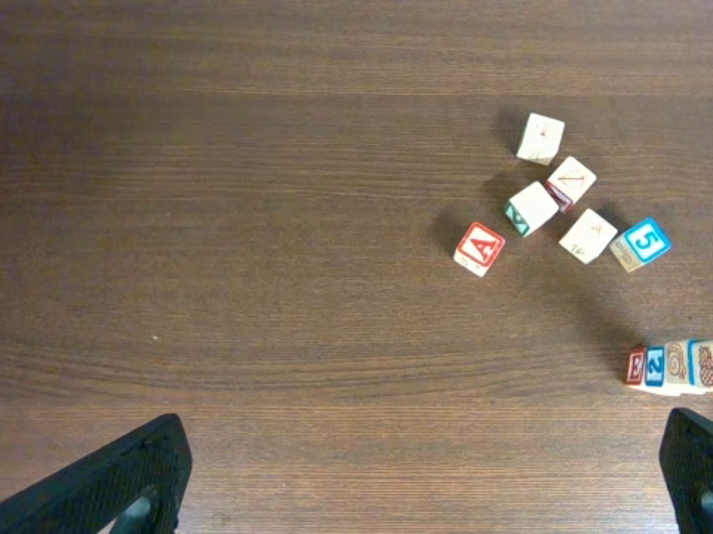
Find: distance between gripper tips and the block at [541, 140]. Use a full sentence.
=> From the end effector fingertips to the block at [541, 140] it is 35.8 cm.
